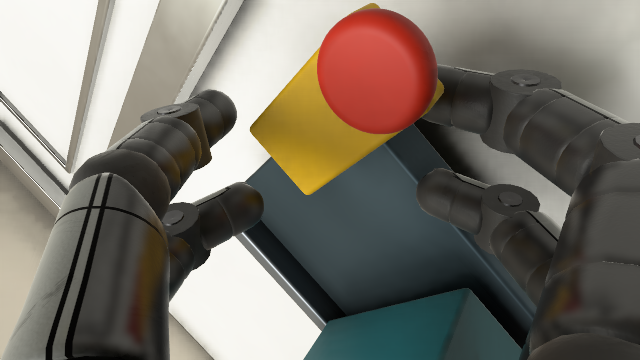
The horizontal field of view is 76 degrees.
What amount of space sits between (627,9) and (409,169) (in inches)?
3.09

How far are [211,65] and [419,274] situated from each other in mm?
154

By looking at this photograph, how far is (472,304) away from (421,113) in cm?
8.9

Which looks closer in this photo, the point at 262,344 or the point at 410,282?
the point at 410,282

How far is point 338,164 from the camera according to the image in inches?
4.71

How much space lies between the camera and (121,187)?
0.239 ft

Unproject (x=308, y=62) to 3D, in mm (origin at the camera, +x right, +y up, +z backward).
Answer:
(-3, 31, -107)

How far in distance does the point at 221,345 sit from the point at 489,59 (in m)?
0.435

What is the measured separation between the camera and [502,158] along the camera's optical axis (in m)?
0.164

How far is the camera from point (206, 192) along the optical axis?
30.1 centimetres

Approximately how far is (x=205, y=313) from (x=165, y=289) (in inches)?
16.12

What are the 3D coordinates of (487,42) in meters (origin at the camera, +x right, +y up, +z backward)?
(0.059, 0.049, -0.143)

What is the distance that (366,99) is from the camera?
84 millimetres

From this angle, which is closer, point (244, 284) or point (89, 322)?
point (89, 322)

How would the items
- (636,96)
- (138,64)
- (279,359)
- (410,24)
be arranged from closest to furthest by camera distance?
1. (410,24)
2. (636,96)
3. (138,64)
4. (279,359)

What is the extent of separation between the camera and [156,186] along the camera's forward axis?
8.3 centimetres

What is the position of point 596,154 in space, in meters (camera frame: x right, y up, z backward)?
(0.051, 0.005, -0.075)

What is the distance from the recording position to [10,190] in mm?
462

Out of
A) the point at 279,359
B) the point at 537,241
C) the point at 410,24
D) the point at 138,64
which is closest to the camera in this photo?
the point at 410,24

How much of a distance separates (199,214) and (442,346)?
8.7 cm

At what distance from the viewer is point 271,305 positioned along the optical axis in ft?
1.133

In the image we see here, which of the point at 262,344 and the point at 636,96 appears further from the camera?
the point at 262,344

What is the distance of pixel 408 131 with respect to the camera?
15.4cm
